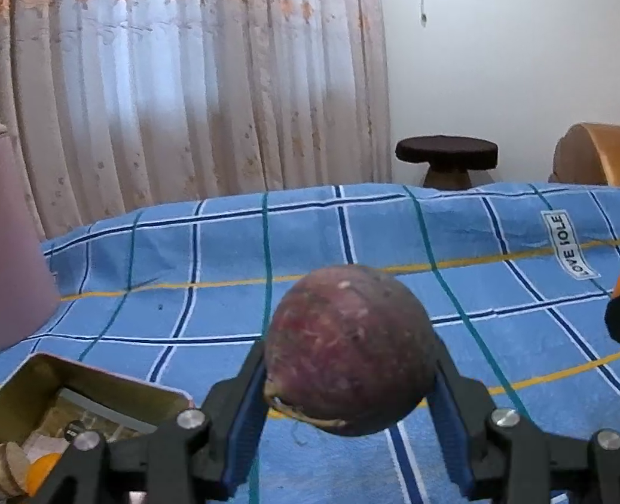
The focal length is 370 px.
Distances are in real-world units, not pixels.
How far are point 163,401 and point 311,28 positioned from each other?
1.865 metres

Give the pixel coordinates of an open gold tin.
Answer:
[36, 379]

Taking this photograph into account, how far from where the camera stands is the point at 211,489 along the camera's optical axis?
0.064 m

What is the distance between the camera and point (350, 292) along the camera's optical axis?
0.296 ft

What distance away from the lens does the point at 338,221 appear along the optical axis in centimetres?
36.1

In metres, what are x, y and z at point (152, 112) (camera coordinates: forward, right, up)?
(1.067, -0.530, 0.455)

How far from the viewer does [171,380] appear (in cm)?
23.4

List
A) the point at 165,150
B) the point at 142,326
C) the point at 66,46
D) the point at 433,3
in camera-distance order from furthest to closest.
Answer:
the point at 433,3, the point at 165,150, the point at 66,46, the point at 142,326

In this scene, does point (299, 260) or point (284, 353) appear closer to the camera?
point (284, 353)

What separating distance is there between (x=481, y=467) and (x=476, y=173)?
2.375 metres

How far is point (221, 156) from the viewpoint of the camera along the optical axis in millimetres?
1335

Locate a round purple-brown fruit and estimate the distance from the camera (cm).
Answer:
[350, 350], 8.2 cm

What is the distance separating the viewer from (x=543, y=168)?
2049 millimetres

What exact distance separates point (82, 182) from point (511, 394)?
3.592 feet

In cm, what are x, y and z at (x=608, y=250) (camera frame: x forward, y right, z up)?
(30.9, 33.3, 0.3)

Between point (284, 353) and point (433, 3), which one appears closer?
point (284, 353)

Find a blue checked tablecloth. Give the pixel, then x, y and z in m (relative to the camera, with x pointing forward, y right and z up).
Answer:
(509, 302), at (0.269, 0.164, -0.042)

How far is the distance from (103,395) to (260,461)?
0.107 metres

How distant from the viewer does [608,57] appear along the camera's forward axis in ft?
4.912

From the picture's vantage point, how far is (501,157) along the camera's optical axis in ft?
7.167
